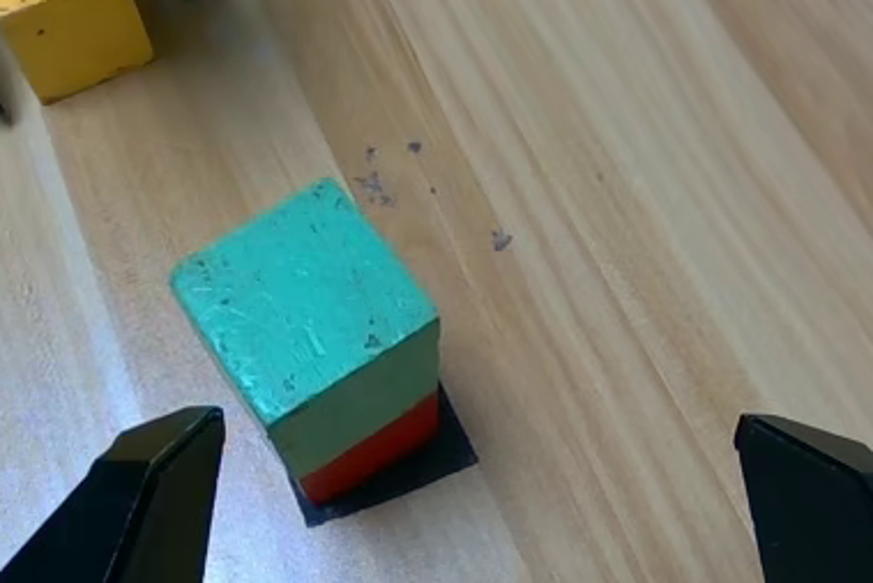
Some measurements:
Question: Report the point-to-point distance between the red block at (369, 450) and the green block at (307, 328). Give it in meters. Round it.
Answer: 0.06

Question: Tell me how wide the green block at (307, 328) is. Give it in meters. Round it.
Answer: 0.04

Question: Give me the depth of the red block at (369, 450). Give it in meters. Round it.
Answer: 0.23

